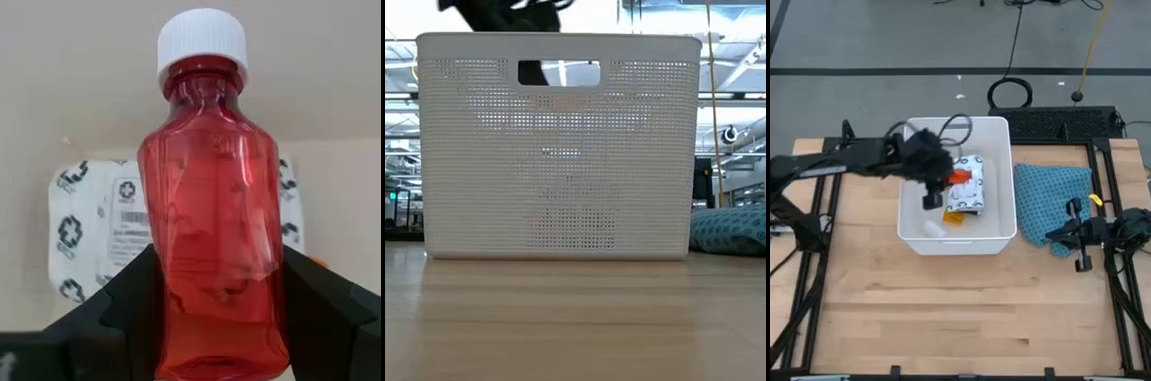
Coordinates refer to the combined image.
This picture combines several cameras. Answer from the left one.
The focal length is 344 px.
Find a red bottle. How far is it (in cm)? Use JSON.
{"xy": [211, 213], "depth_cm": 8.2}
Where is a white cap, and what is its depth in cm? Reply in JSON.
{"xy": [203, 47], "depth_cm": 9.1}
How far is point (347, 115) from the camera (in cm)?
28.6
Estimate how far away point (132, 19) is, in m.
0.210
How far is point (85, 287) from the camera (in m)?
0.241
